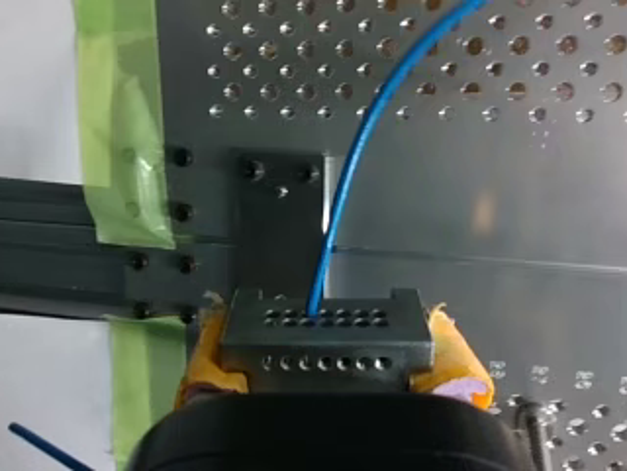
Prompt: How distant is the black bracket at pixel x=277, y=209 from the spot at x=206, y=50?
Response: ~3.5 in

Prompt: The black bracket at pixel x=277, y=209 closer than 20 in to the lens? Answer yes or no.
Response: yes

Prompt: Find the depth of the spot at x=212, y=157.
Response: Depth: 12.6 in.

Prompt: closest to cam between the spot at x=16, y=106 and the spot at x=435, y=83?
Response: I'd say the spot at x=435, y=83.

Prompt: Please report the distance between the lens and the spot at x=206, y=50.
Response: Roughly 12.2 in from the viewpoint.

